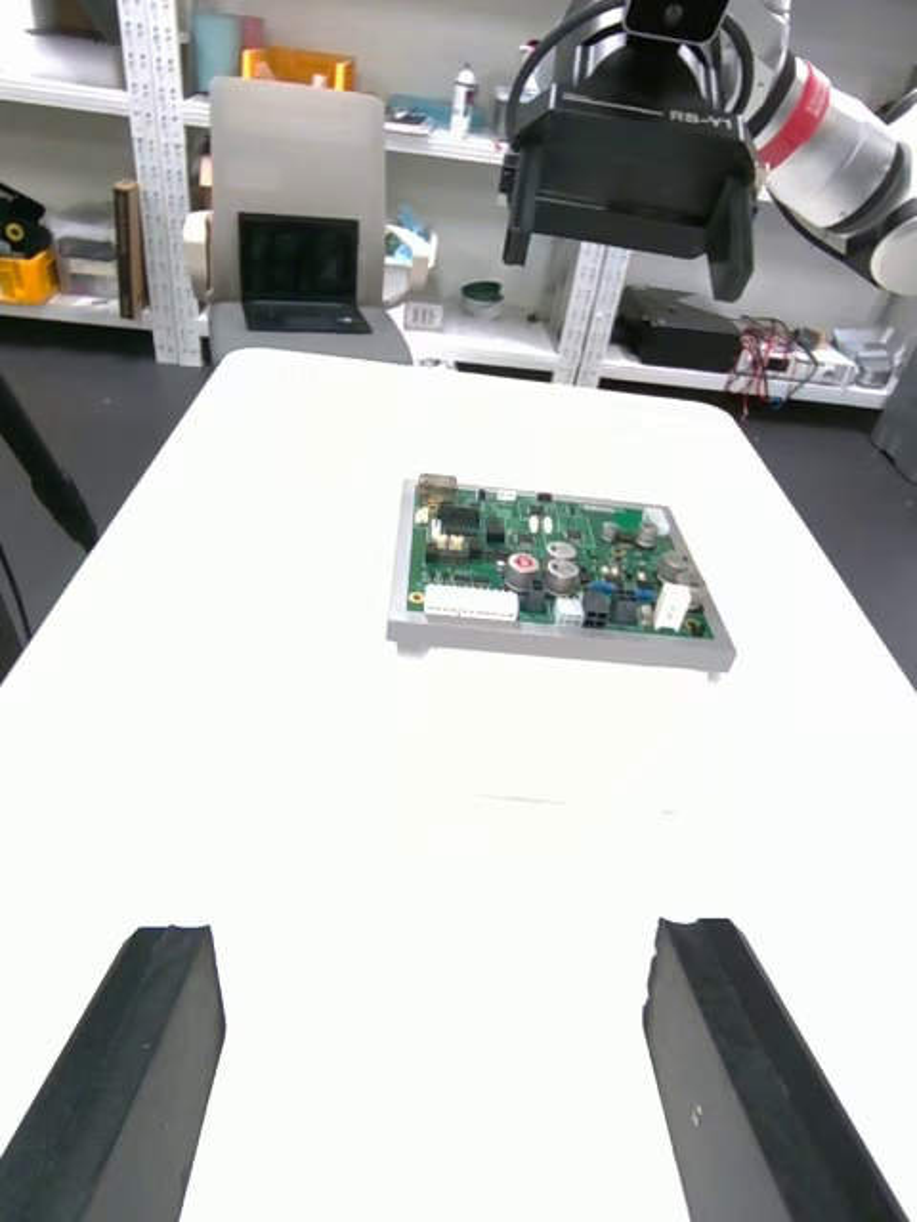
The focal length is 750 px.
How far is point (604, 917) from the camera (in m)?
0.447
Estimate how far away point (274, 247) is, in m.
1.809
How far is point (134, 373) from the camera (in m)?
2.443
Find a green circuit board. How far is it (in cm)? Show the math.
Pixel: (621, 566)
Edge pixels: (412, 542), (695, 571)
Span in the image = √((695 − 412)² + (571 − 542)²) = 284 px
Real span ≈ 17.9 cm
Distance = focal length × real span ÷ span in the image = 750 × 17.9 ÷ 284 = 47.3 cm
